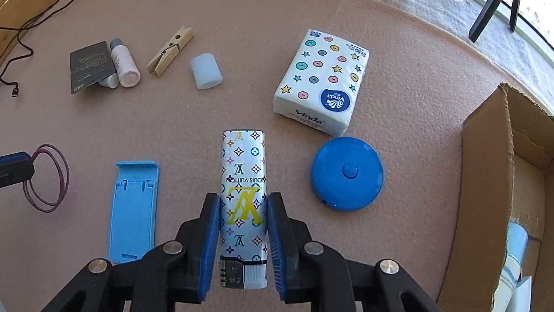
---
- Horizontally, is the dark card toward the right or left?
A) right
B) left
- B)
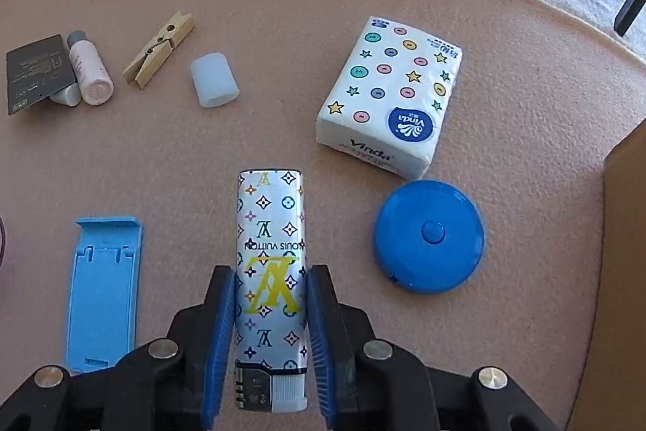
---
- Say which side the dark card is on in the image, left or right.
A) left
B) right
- A)
